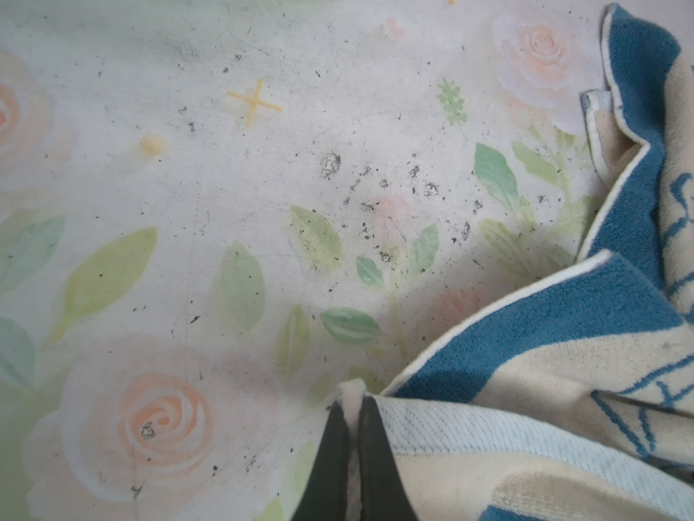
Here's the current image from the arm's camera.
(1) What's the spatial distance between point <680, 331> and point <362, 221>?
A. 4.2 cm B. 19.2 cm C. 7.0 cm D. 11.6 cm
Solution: B
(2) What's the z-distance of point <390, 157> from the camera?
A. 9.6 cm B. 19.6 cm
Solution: B
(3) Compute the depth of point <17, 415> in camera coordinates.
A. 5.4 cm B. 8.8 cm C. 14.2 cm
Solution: C
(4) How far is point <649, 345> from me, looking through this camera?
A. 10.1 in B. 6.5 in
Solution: B
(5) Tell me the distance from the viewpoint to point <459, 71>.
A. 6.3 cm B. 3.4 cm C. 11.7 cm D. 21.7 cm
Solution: D
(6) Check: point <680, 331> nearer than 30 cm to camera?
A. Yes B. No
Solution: A
